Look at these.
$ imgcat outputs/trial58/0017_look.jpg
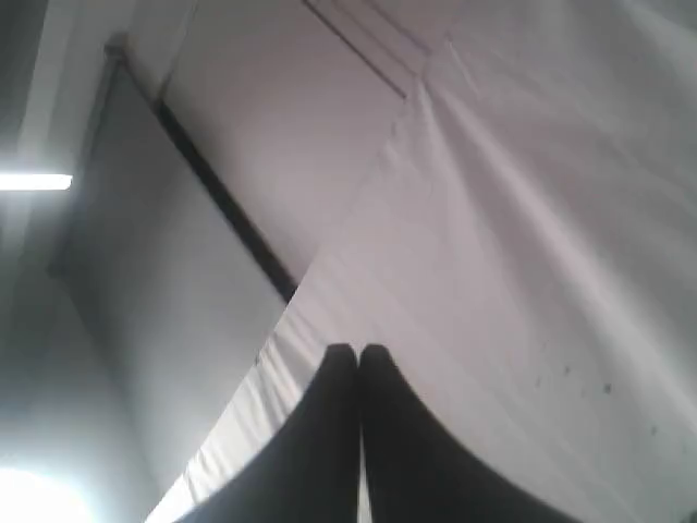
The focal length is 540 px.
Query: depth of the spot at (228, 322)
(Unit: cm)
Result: around 99.5 centimetres
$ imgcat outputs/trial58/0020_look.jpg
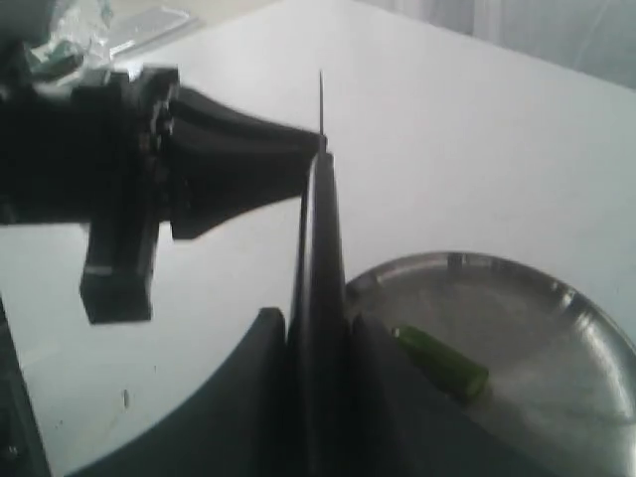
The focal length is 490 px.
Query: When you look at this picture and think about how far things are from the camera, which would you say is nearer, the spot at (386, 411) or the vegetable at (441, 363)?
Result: the spot at (386, 411)
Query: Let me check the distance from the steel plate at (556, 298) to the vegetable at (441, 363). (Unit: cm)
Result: around 12.8 centimetres
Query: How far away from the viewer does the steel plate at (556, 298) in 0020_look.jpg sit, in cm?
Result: around 42.3 centimetres
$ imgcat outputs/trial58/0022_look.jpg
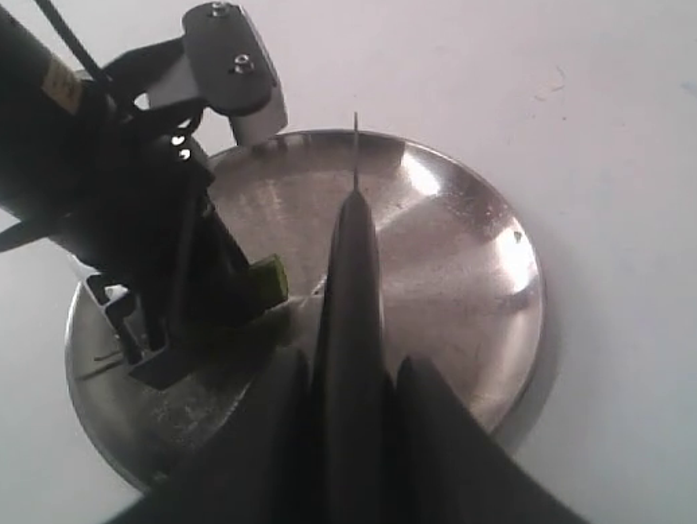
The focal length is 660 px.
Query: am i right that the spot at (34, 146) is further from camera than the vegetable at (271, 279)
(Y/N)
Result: N
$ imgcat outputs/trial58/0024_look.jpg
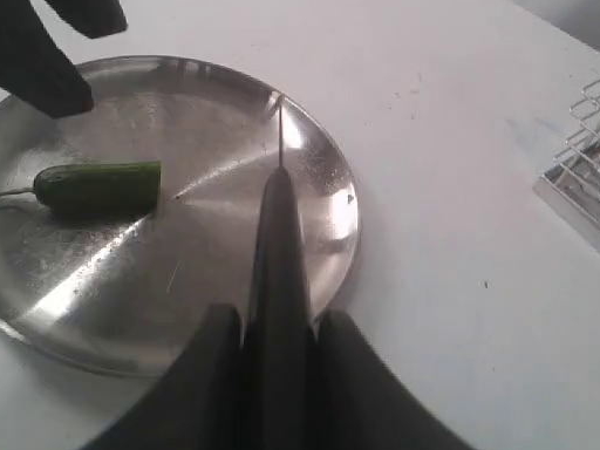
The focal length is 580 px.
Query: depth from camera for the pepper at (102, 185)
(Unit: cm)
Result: around 38.3 centimetres
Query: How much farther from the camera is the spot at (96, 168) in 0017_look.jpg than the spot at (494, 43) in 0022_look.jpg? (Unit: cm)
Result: 86.0 centimetres
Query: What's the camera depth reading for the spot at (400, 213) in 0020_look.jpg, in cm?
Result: around 55.1 centimetres
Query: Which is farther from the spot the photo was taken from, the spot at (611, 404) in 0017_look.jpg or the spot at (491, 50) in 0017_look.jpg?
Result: the spot at (491, 50) in 0017_look.jpg
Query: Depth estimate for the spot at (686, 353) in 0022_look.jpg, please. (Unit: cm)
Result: around 35.2 centimetres
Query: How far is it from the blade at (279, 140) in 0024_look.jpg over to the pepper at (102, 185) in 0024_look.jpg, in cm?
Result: around 14.5 centimetres
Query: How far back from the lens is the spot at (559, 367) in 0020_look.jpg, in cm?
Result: around 38.3 centimetres
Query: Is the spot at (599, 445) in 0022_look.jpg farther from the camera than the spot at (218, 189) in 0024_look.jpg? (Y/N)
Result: N
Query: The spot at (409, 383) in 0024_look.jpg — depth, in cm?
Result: around 37.0 centimetres
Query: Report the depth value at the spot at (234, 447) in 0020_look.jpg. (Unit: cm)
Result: around 6.4 centimetres
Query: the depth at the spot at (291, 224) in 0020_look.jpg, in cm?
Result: around 57.1 centimetres
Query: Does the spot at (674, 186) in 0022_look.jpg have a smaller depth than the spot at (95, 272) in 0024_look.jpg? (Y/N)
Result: N
